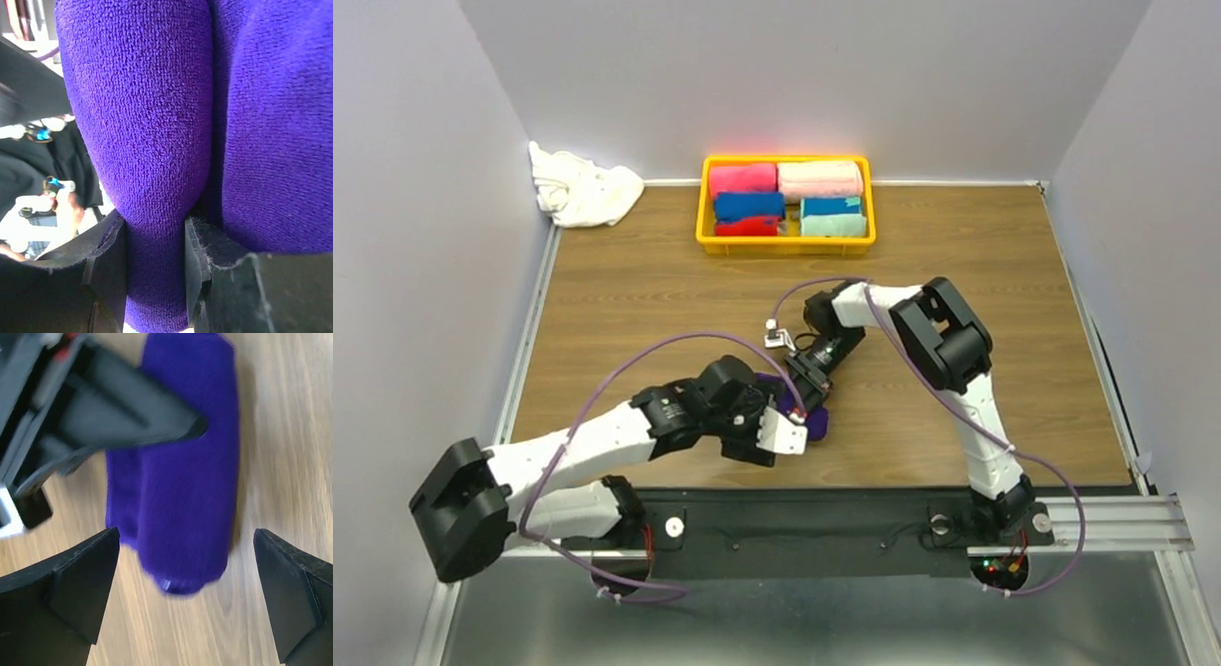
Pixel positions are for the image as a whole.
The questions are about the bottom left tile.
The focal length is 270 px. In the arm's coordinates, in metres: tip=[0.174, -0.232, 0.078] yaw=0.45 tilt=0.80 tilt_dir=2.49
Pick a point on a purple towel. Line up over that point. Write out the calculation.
Purple towel: at (181, 471)
Where the gripper would land: (208, 519)
Error right in the picture ~ -0.016 m
Error up in the picture ~ 0.031 m
Picture right, in the arm's axes = (cos(yaw), sin(yaw)) = (cos(0.45), sin(0.45)) = (0.900, 0.435)
Picture up, in the arm's axes = (-sin(yaw), cos(yaw)) = (-0.435, 0.900)
Move = error right * picture right + error up * picture up = -0.016 * (0.900, 0.435) + 0.031 * (-0.435, 0.900) = (-0.028, 0.021) m
Target = tip + move = (0.174, -0.232) + (-0.028, 0.021) = (0.146, -0.211) m
Length of the move = sqrt((-0.028)**2 + 0.021**2) = 0.035 m
Lined up already (within 0.02 m)? 0.035 >= 0.02, so no
